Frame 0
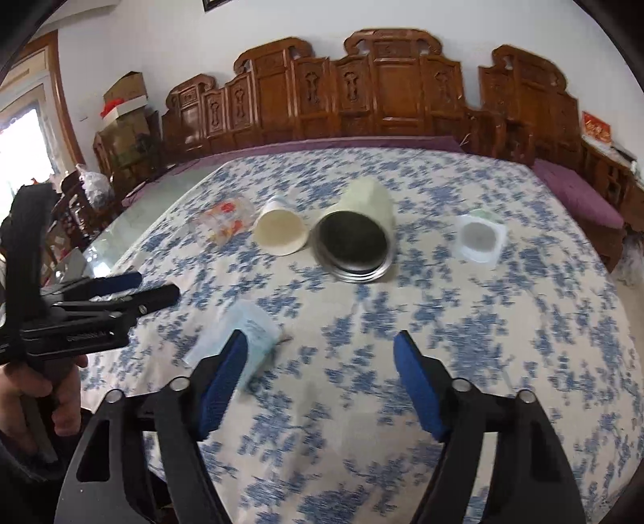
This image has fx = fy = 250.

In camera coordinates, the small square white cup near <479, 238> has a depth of 10 in.
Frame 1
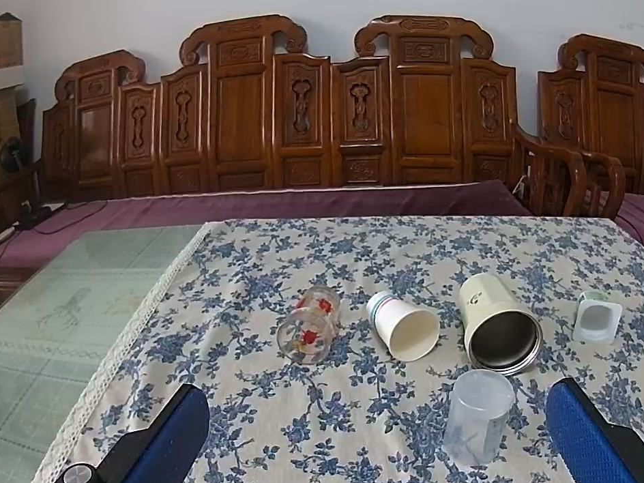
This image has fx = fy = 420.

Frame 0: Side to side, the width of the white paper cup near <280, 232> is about 3 in.
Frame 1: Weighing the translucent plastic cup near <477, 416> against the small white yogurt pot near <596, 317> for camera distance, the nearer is the translucent plastic cup.
